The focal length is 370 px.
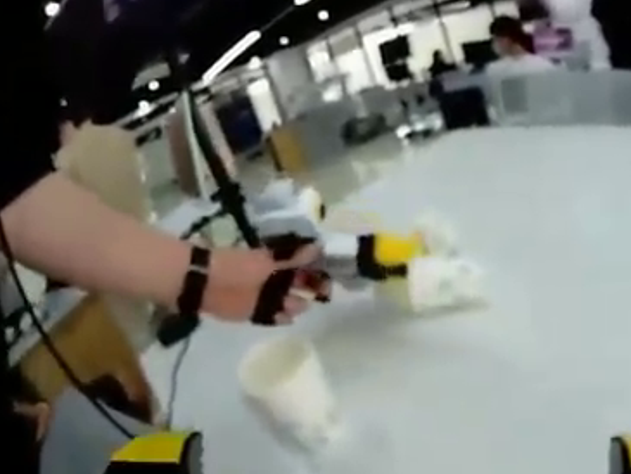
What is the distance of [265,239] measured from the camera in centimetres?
39.5

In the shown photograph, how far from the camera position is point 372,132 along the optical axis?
18.051 feet

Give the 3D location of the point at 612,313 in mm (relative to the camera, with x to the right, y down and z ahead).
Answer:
(296, 73, 275)

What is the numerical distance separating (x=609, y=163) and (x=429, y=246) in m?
0.50

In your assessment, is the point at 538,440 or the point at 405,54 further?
the point at 405,54

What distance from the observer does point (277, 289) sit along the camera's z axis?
1.258 feet

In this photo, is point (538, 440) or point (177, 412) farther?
point (177, 412)

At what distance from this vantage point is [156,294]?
0.34 m

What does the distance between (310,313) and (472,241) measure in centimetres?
26.7

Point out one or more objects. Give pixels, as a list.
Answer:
- lone cup (284,383)

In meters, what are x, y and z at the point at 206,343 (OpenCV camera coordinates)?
(-0.188, 0.169, 0.579)

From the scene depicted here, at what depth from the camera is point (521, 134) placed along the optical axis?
3.112 ft

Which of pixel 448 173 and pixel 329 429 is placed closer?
pixel 329 429

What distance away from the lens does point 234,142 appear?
230.71 inches

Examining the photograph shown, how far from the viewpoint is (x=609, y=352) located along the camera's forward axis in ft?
0.79

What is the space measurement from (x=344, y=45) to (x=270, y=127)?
172.0 cm

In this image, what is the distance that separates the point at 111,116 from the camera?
17.482ft

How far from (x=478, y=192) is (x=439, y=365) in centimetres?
44.5
